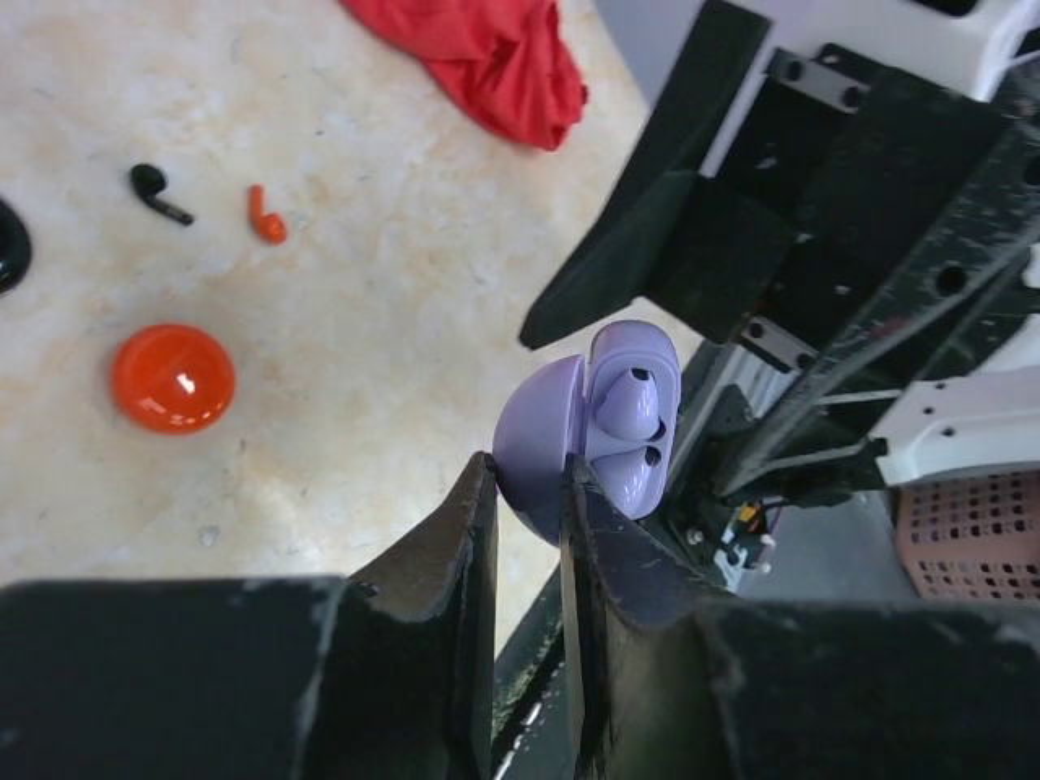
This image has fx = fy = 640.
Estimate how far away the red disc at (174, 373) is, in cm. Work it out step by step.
Physical size ≈ 4.7 cm
Endpoints: (174, 325), (174, 433)
Apparent size = 433 - 325 = 108 px
Depth = focal length * physical size / apparent size = 640 * 4.7 / 108 = 27.9 cm
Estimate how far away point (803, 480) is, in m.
0.48
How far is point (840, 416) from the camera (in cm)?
20.1
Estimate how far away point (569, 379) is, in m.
0.13
